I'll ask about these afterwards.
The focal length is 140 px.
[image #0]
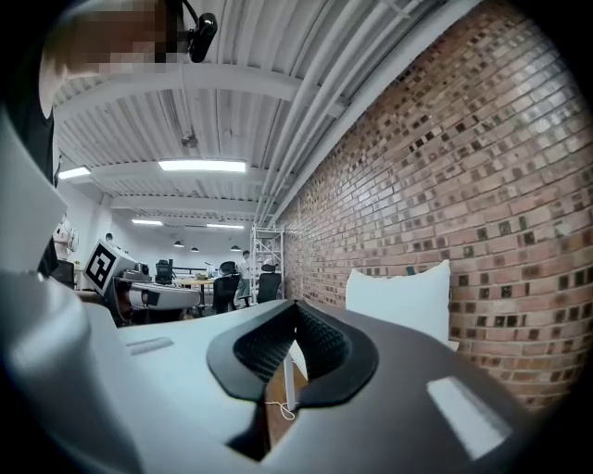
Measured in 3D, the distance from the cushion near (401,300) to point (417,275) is 0.14 meters.
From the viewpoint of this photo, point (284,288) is 2.76 meters away.
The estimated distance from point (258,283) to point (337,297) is 1.74 meters.
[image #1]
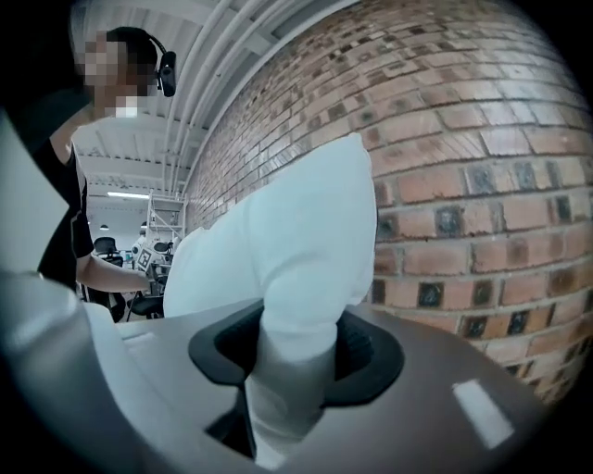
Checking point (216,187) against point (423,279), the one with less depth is point (423,279).
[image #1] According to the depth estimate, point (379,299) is 0.23 meters from the camera.
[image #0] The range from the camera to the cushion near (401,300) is 0.53 meters.
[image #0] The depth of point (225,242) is 4.53 meters.
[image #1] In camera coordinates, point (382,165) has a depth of 0.23 meters.
